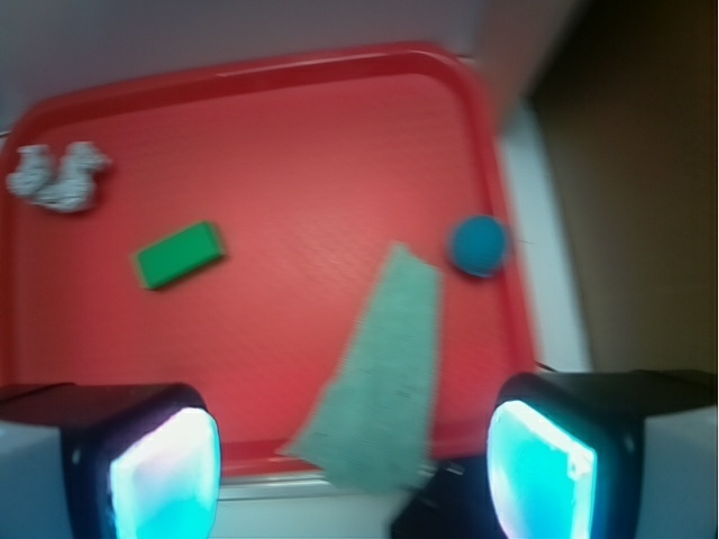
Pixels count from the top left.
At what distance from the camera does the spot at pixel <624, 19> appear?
18.2 cm
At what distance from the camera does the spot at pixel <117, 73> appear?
29.5 cm
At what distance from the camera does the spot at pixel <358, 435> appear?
25.2 cm
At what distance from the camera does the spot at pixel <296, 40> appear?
28.6 cm
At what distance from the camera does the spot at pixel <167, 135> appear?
30.3 cm
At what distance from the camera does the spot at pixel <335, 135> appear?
29.6 cm
